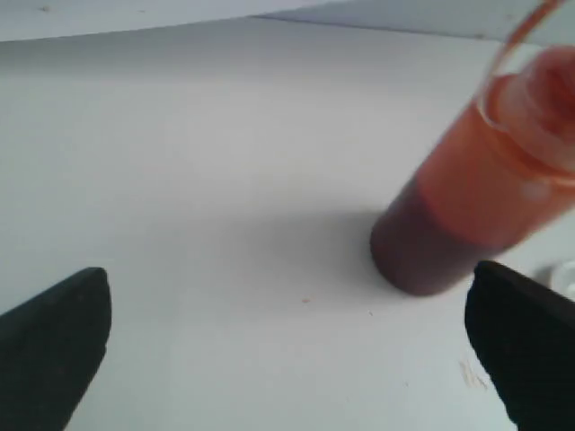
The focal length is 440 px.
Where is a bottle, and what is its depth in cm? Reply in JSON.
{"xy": [496, 180], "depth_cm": 18.9}
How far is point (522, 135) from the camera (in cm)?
17.7
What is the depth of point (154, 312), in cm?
27.5
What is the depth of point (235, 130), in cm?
35.8
